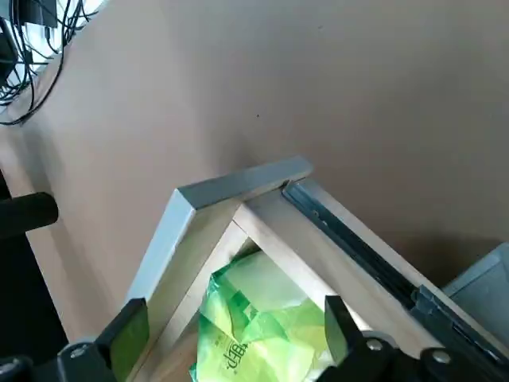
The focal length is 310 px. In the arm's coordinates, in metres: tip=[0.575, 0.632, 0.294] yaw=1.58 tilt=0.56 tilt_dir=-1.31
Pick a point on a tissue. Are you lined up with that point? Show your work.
Tissue: pixel (255, 317)
Spot straight below the gripper: (280, 263)
Gap right in the picture: about -0.003 m
Gap up in the picture: about -0.026 m
Picture right, in the arm's axes = (cos(yaw), sin(yaw)) = (cos(1.58), sin(1.58)) = (-0.009, 1.000)
Picture up, in the arm's axes = (-sin(yaw), cos(yaw)) = (-1.000, -0.009)
Move = gap right * picture right + gap up * picture up = -0.003 * (-0.009, 1.000) + (-0.026) * (-1.000, -0.009) = (0.026, -0.003) m
Goal = tip + move = (0.575, 0.632) + (0.026, -0.003) = (0.601, 0.629) m
Distance to move = sqrt(0.026^2 + (-0.003)^2) = 0.026 m
Lined up (within 0.02 m)? 0.026 >= 0.02, so no
